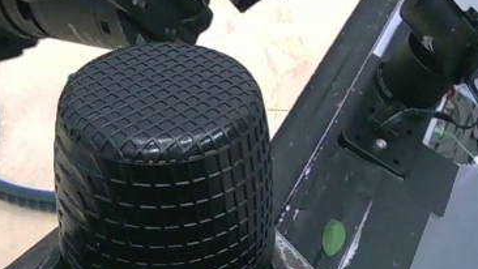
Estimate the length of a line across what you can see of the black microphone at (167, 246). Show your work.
Real span ≈ 4.0 cm
Opposite edges: (62, 251), (271, 243)
Span in the image = √((271 − 62)² + (251 − 243)²) = 209 px
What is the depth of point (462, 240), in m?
0.49
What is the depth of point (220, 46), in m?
0.54
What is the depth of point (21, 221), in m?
0.41
